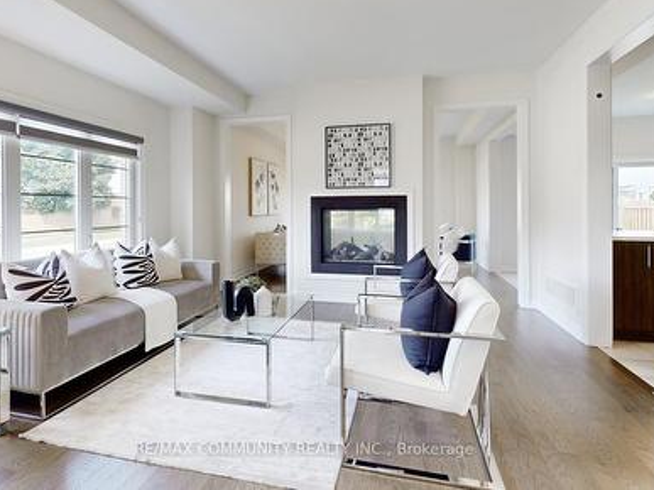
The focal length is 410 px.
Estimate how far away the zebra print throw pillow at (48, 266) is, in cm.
304.9
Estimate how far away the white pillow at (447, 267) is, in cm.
282.2
